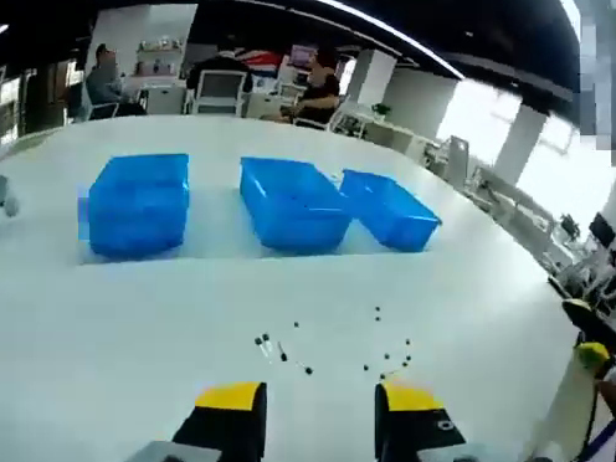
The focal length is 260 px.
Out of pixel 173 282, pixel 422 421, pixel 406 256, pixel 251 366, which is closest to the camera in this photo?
pixel 422 421

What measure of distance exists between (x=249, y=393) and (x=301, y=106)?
2253 mm

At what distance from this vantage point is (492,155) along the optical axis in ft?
12.444

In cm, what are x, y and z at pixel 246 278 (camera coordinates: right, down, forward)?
(-6.0, 4.6, 24.6)

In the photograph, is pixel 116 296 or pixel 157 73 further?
pixel 157 73

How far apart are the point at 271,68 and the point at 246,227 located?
5.072 metres

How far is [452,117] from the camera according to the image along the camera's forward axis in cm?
422.2

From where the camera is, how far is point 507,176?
3666mm

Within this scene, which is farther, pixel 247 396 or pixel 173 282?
pixel 173 282

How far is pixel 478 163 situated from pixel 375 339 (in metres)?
5.106

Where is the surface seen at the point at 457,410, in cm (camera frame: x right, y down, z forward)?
(14.0, 16.0, 17.0)

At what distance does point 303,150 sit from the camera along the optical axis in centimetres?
71.6

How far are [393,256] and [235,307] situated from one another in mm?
237

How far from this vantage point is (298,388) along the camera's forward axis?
16.5 cm

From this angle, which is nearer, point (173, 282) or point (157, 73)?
point (173, 282)

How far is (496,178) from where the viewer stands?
150.18 inches

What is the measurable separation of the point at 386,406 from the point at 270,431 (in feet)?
0.345

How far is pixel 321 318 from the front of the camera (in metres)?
0.229

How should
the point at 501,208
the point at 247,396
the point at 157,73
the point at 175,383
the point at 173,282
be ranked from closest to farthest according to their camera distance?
the point at 247,396 < the point at 175,383 < the point at 173,282 < the point at 501,208 < the point at 157,73

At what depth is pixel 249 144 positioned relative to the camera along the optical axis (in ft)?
2.125

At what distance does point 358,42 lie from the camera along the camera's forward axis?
432.0 centimetres

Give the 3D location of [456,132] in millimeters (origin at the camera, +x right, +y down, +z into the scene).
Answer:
(2815, -2003, 4234)

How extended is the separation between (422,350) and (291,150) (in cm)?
58.8
